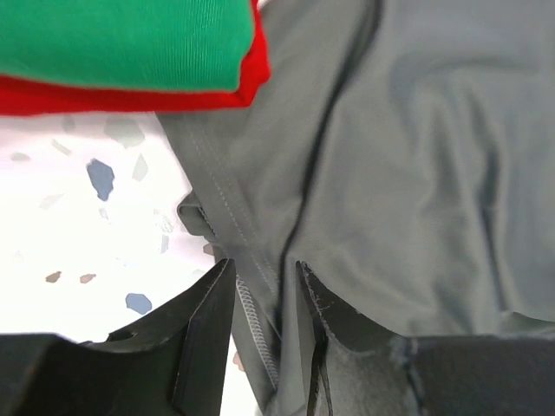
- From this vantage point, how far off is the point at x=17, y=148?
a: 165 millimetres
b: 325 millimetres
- a
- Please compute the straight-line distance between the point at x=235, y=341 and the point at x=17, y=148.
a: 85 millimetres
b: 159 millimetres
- b
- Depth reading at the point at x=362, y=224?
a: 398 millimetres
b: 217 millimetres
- b
